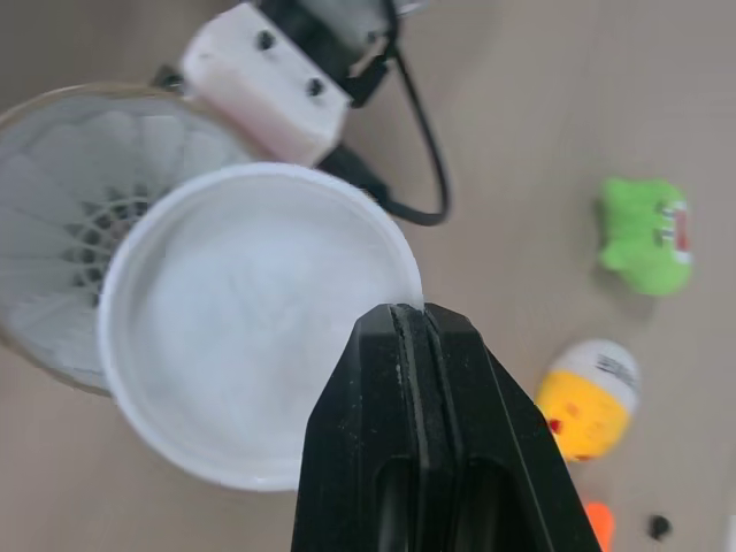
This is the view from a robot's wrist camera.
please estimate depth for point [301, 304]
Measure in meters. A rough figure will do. 0.11 meters.
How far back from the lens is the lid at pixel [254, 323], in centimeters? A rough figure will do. 11 centimeters.
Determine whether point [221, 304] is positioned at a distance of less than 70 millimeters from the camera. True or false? False.
